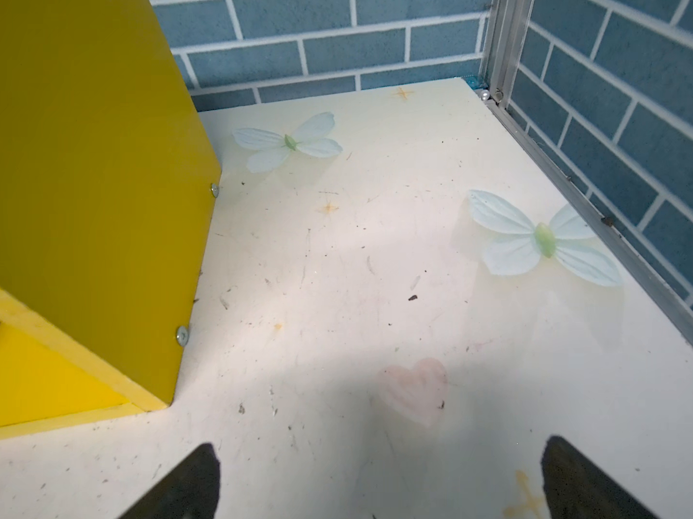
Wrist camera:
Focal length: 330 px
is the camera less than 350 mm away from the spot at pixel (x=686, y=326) yes
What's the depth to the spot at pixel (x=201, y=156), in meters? 0.270 m
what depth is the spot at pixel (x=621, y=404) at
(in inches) 5.9 in
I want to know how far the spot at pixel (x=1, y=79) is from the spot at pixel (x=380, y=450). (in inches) 7.4 in
